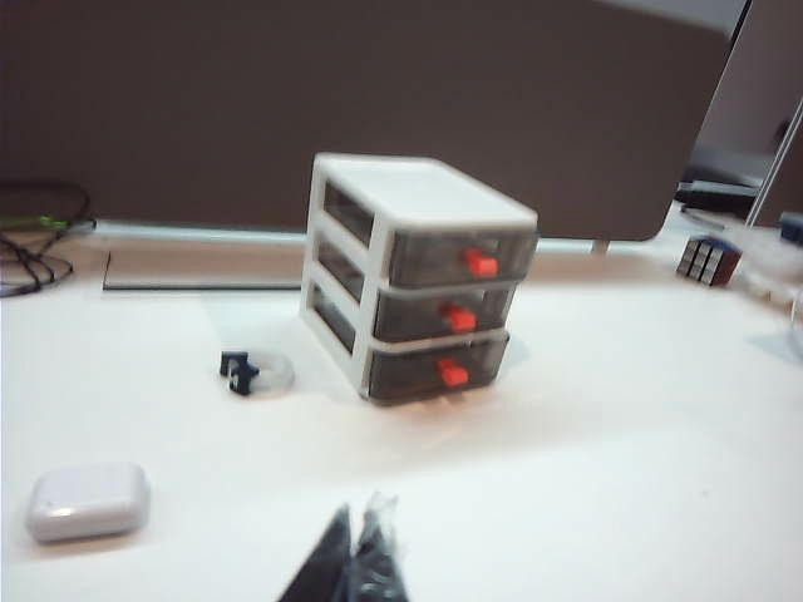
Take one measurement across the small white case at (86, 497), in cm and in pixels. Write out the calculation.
Real size ~ 3.9 cm
Edge pixels: (82, 465), (91, 535)
Size in the image = sqrt((91 - 82)**2 + (535 - 465)**2) = 71 px
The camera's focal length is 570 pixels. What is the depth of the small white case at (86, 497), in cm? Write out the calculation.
Depth = focal length * real size / size in the image = 570 * 3.9 / 71 = 31.3 cm
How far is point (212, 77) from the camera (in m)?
0.606
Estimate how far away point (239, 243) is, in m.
0.699
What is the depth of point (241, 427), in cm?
40.7
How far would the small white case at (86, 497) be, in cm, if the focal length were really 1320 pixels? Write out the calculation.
Depth = focal length * real size / size in the image = 1320 * 3.9 / 71 = 72.5 cm
